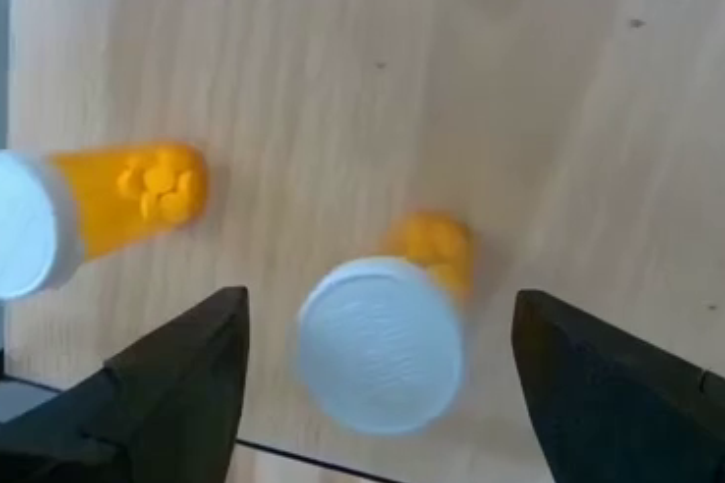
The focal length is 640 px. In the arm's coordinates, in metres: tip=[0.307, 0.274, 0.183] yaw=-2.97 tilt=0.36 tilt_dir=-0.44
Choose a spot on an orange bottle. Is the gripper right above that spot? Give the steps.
Orange bottle: at (380, 340)
Where the gripper would land: (395, 320)
Error right in the image: about 0.001 m
Error up in the image: about 0.003 m
Image right, in the arm's axes = (cos(yaw), sin(yaw)) = (cos(-2.97), sin(-2.97)) = (-0.985, -0.171)
Image up, in the arm's axes = (-sin(yaw), cos(yaw)) = (0.171, -0.985)
Move = error right * image right + error up * image up = 0.001 * (-0.985, -0.171) + 0.003 * (0.171, -0.985) = (0.000, -0.003) m
Target = tip + move = (0.307, 0.274) + (0.000, -0.003) = (0.307, 0.271) m
Distance to move = sqrt(0.000^2 + (-0.003)^2) = 0.003 m
Lined up (within 0.02 m)? 0.003 < 0.02, so yes
